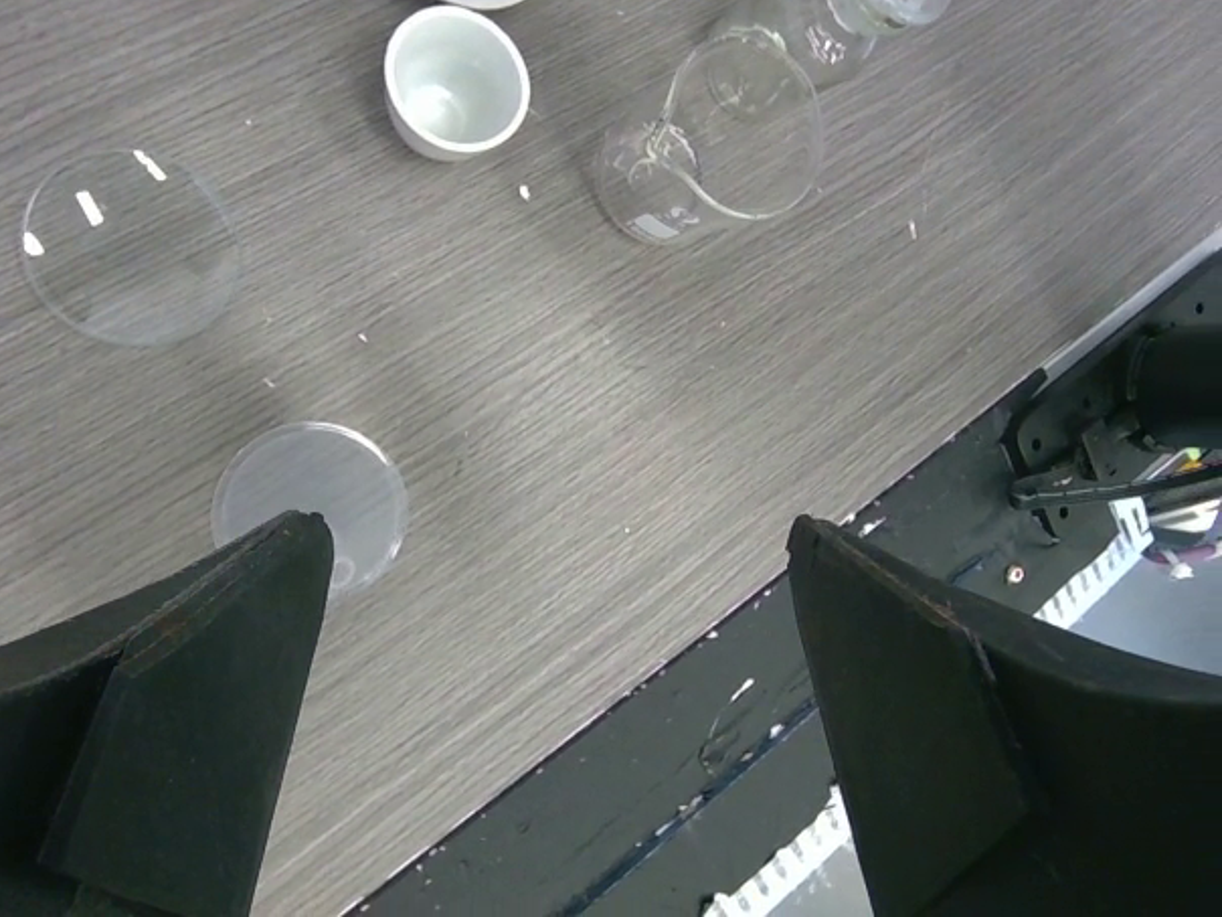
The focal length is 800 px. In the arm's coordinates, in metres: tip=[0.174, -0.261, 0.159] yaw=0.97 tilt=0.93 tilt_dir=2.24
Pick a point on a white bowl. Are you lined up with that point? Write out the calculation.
White bowl: pixel (456, 71)
Going straight down, the gripper lands at: (414, 484)
Gap right in the image: about 0.010 m
Gap up in the image: about 0.138 m
Image right, in the arm's axes = (cos(yaw), sin(yaw)) = (cos(0.97), sin(0.97)) = (0.565, 0.825)
Image up, in the arm's axes = (-sin(yaw), cos(yaw)) = (-0.825, 0.565)
Move = gap right * image right + gap up * image up = 0.010 * (0.565, 0.825) + 0.138 * (-0.825, 0.565) = (-0.108, 0.086) m
Goal = tip + move = (0.174, -0.261) + (-0.108, 0.086) = (0.066, -0.175) m
Distance to move = sqrt((-0.108)^2 + 0.086^2) = 0.138 m
Lined up (within 0.02 m)? 0.138 >= 0.02, so no
